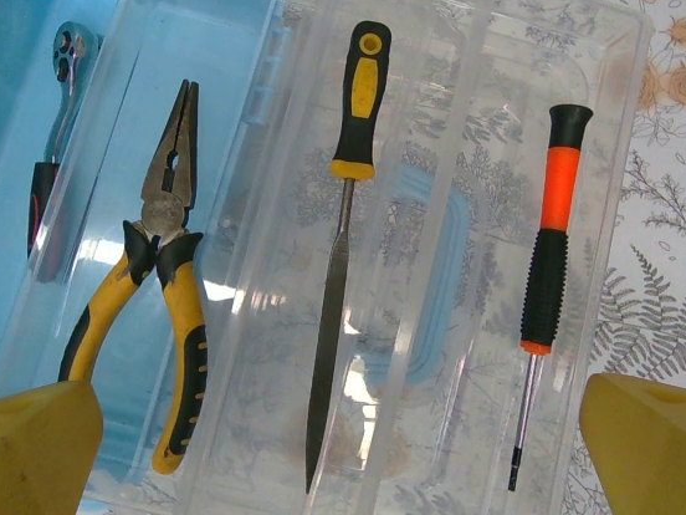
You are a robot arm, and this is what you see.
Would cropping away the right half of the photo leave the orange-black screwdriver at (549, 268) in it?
no
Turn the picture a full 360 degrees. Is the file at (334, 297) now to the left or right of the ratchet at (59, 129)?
right
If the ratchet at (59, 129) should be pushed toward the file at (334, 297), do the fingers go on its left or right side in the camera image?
left
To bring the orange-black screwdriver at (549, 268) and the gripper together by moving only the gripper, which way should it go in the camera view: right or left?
right
